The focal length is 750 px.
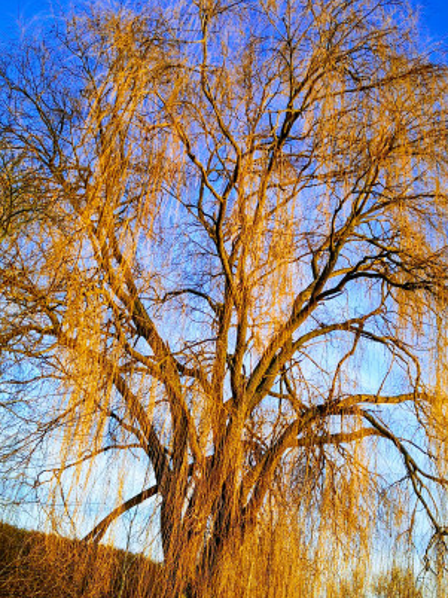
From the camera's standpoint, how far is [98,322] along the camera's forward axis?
5.41m

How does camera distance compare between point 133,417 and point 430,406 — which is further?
point 430,406

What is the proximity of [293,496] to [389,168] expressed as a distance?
3.06 m

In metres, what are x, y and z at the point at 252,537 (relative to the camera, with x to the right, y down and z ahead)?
(0.23, 1.96, 6.01)

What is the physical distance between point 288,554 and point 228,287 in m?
2.27

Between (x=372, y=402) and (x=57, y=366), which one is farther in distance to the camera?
(x=372, y=402)

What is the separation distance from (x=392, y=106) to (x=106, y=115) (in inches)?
103

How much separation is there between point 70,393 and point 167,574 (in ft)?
5.66

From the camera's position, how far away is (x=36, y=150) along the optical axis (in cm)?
658

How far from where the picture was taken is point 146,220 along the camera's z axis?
18.8ft

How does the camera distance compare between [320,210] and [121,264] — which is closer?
[121,264]

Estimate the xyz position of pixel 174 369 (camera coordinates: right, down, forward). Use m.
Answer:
(-0.38, 0.55, 5.79)

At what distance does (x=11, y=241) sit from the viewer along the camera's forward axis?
570cm

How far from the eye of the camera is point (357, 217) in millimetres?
7181

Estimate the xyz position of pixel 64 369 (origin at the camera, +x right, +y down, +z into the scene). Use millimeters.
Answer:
(-1124, 500, 5273)

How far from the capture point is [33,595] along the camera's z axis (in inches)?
242

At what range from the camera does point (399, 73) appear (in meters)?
6.95

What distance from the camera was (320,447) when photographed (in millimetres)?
6217

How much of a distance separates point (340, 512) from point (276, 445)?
2.50ft

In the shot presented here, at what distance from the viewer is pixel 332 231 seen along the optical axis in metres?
6.94

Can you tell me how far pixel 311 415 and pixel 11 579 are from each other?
9.09 feet
